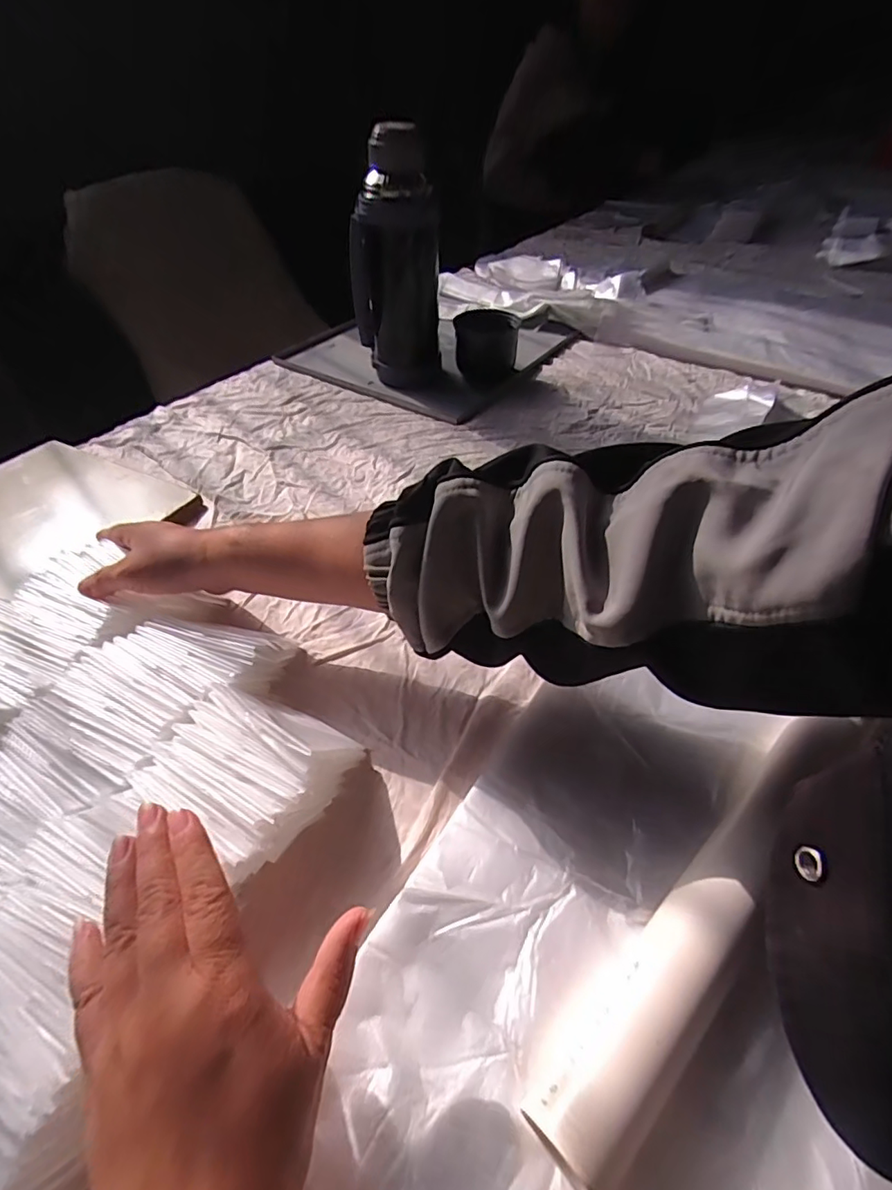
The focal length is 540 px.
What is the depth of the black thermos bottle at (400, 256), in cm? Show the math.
Edge pixels: (392, 121), (395, 388)
Actual span ≈ 33.6 cm
Apparent span = √((395 - 392)² + (388 - 121)²) = 267 px
Distance = focal length · actual span / apparent span = 540 · 33.6 / 267 = 68.0 cm
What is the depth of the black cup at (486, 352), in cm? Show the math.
Edge pixels: (486, 308), (486, 387)
Actual span ≈ 11.1 cm
Apparent span = 387 - 308 = 79 px
Distance = focal length · actual span / apparent span = 540 · 11.1 / 79 = 75.9 cm
